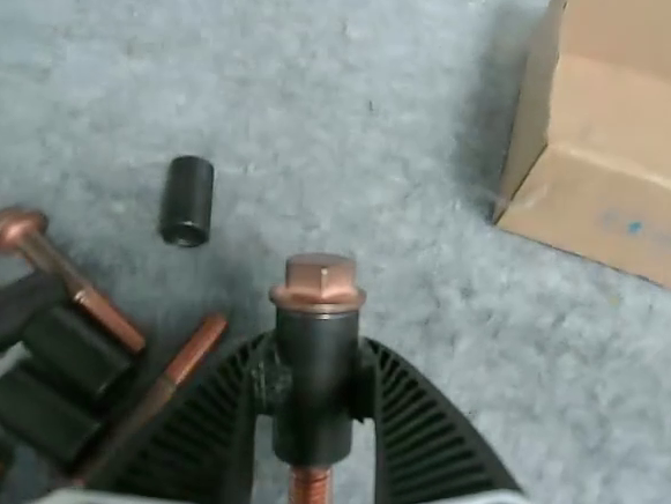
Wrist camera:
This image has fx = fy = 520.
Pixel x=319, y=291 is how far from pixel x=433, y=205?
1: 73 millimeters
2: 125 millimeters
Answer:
2
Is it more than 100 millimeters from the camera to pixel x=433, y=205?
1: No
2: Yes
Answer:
2
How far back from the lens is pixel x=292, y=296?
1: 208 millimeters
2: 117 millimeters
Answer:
2
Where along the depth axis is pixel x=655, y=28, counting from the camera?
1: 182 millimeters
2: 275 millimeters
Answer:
2
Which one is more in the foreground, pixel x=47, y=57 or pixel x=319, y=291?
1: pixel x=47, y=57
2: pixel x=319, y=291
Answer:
2
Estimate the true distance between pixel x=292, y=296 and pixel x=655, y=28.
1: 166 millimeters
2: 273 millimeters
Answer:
2
